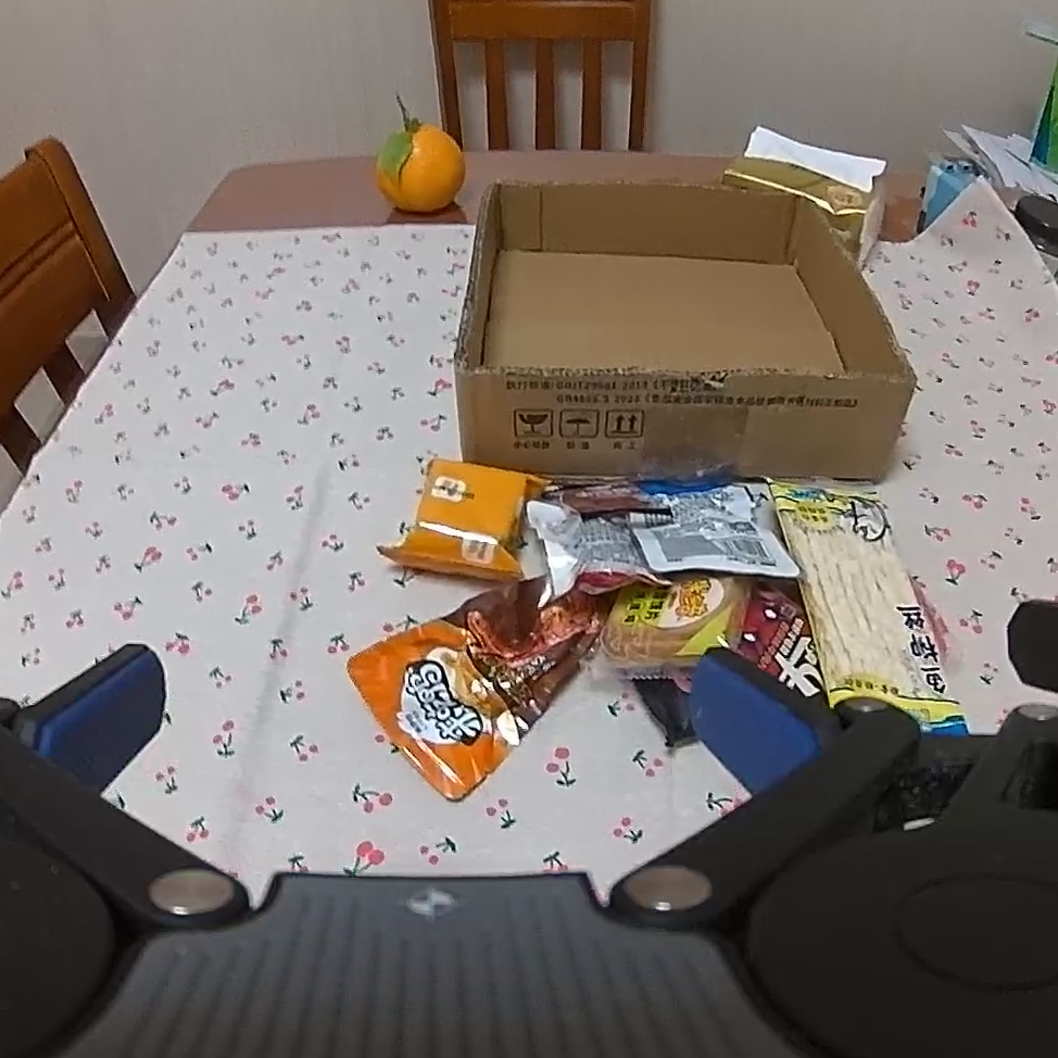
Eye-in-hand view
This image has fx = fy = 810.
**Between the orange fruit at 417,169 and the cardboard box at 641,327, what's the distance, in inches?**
10in.

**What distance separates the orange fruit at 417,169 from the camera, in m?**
0.68m.

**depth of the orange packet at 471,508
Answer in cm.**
41cm.

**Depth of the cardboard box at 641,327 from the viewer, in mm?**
538mm.

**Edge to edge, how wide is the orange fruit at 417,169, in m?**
0.08m.

